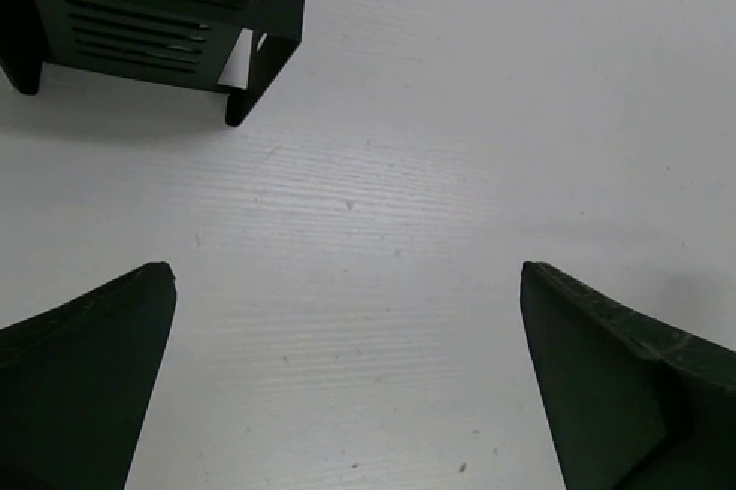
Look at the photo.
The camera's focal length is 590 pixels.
| the black container at pixel (41, 2) left/right of gripper | left |
